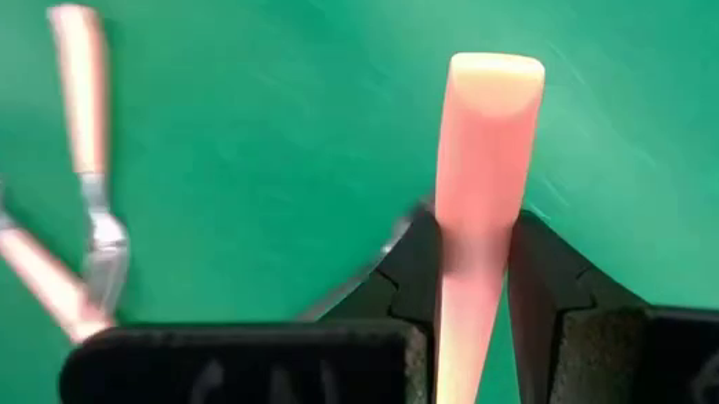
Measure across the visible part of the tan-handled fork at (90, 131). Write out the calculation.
Real span ≈ 20.7 cm
Opposite edges: (72, 4), (115, 305)
Span in the image = √((115 - 72)² + (305 - 4)²) = 304 px
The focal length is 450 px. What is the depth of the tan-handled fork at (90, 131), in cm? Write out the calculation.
Distance = focal length · real span / span in the image = 450 · 20.7 / 304 = 30.6 cm
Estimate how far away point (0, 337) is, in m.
0.307
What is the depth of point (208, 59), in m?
0.294
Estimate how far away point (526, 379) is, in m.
0.081
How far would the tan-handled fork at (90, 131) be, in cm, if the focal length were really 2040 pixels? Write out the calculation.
Distance = focal length · real span / span in the image = 2040 · 20.7 / 304 = 138.9 cm
